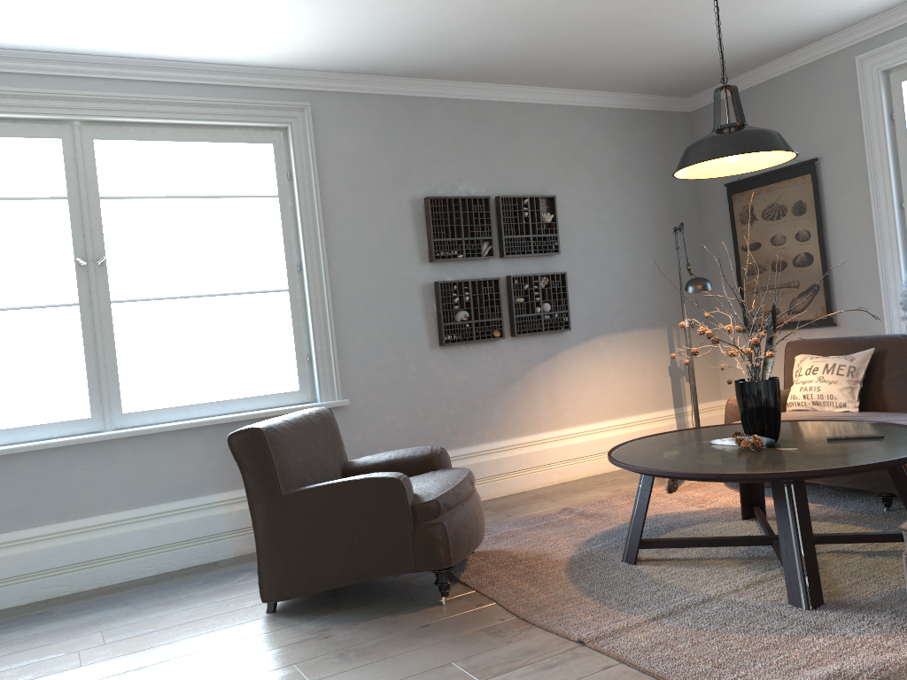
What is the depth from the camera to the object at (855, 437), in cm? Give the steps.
Opposite edges: (826, 438), (884, 437)
Real size parallel to the image plane ≈ 23.4 cm
Size in pixels = √((884 - 826)² + (438 - 437)²) = 58 px
Focal length ≈ 790 px
Distance from the camera = focal length × real size / size in pixels = 790 × 23.4 / 58 = 318.7 cm
